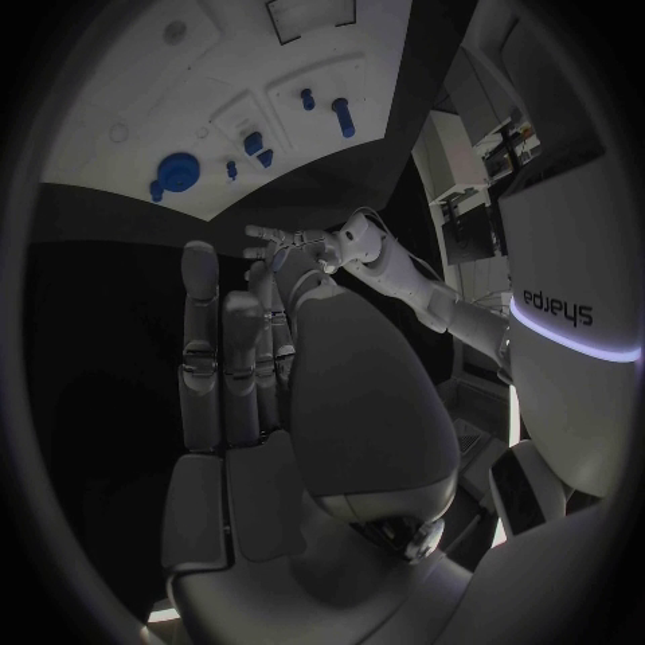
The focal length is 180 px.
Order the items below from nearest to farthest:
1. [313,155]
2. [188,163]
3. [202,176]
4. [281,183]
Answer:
[188,163], [202,176], [313,155], [281,183]

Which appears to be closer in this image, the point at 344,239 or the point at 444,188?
the point at 344,239

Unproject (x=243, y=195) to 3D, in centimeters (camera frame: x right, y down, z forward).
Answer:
(-14.7, -19.9, 30.6)

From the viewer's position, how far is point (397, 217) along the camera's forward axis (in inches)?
48.40

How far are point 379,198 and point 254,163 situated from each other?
445 mm

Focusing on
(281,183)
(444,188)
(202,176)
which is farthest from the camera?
(444,188)

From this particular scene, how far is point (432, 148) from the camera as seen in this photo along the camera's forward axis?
40.32 inches

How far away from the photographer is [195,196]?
0.24 m

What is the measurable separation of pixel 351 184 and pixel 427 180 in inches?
51.87

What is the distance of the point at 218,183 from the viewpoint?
0.793 feet

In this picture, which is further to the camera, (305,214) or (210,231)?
(305,214)

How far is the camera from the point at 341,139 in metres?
0.24

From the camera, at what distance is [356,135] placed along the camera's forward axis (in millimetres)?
236

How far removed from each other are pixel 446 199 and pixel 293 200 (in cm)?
161.4

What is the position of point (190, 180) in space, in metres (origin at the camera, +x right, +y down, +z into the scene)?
(-0.179, -0.158, 0.185)

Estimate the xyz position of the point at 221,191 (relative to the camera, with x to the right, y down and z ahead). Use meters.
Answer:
(-0.174, -0.186, 0.264)

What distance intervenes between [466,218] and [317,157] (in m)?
1.64

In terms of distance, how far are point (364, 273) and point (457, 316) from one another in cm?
28.8

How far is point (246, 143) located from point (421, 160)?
162.9 centimetres

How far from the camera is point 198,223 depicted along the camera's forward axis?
0.32 metres

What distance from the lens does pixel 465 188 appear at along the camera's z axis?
1045 millimetres

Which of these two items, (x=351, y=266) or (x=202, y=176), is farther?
(x=351, y=266)

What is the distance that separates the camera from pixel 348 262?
1.344ft
